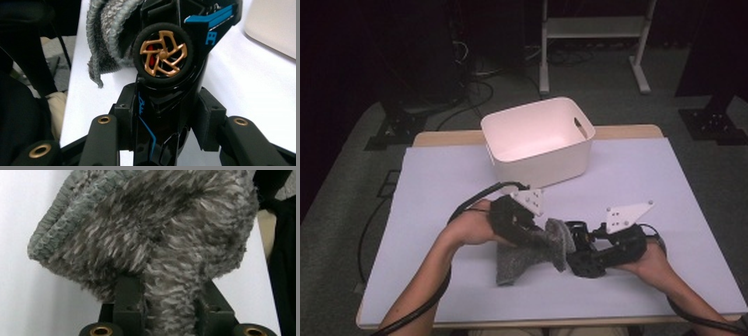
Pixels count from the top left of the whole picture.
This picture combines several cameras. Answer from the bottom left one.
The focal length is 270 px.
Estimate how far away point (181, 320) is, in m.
0.082
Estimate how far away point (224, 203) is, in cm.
8.4
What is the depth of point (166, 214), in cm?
8.8
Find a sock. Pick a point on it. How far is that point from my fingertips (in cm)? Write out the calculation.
Where the fingertips would meet: at (160, 289), depth ≈ 11.4 cm
Sock: at (154, 228), depth ≈ 9.0 cm
Forward = object depth − fingertip depth = 9.0 − 11.4 = -2.4 cm
Right of the fingertips ≈ -0.4 cm
Down from the fingertips ≈ -2.2 cm
Straight-line distance = √(forward² + right² + down²) = √((-2.4)² + (-0.4)² + (-2.2)²) = 3.3 cm
